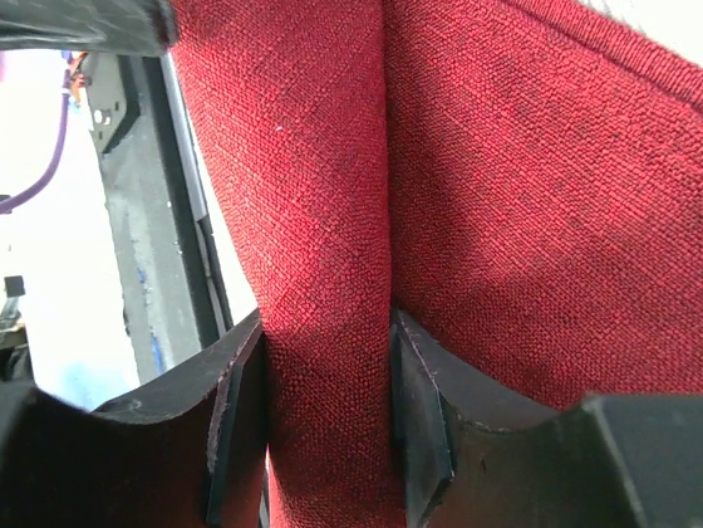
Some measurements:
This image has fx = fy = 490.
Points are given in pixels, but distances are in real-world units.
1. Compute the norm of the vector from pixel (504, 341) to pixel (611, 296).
1.1 in
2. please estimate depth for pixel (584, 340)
4.3 in
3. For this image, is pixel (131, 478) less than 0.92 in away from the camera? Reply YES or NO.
NO
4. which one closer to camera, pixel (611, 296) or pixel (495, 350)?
pixel (611, 296)
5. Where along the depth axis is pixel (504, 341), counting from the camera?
4.9 in
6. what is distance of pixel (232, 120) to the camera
4.6 in
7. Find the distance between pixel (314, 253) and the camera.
4.5 in
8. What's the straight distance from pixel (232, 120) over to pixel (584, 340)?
3.7 in
